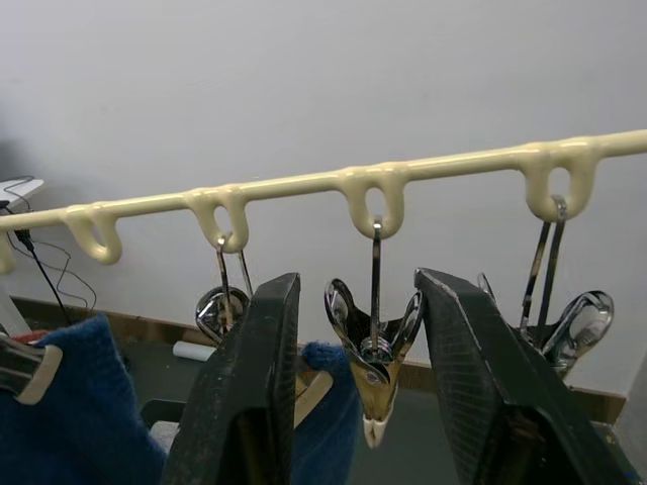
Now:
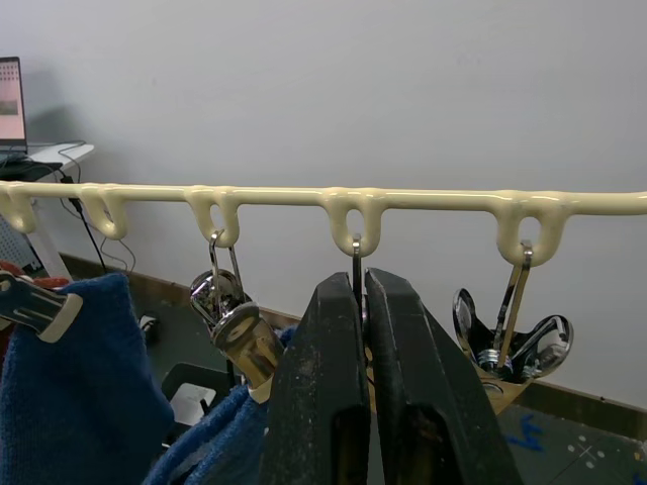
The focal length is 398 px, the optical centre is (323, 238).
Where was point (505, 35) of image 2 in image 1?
[450, 50]
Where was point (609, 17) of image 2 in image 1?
[540, 31]
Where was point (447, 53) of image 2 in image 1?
[397, 68]
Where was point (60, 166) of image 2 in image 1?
[6, 204]
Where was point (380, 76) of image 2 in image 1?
[335, 94]
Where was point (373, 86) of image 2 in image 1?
[329, 104]
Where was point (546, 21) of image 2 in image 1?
[485, 36]
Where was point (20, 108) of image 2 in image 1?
out of view
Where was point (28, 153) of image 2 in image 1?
out of view
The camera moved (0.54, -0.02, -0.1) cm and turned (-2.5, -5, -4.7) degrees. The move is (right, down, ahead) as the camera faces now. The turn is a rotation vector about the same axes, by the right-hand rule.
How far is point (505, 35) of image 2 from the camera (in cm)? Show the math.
Match in image 1: (450, 50)
Lens distortion: small
With the camera's turn undone = (450, 50) rotated by (2.5, 5, 4.7) degrees = (510, 35)
Shift in x = 510 - 505 = 5 px, too small to triangulate
Depth ≈ 65.0 cm
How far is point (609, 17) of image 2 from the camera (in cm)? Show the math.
Match in image 1: (540, 31)
Lens distortion: small
With the camera's turn undone = (540, 31) rotated by (2.5, 5, 4.7) degrees = (612, 17)
Shift in x = 612 - 609 = 3 px, too small to triangulate
Depth ≈ 58.6 cm
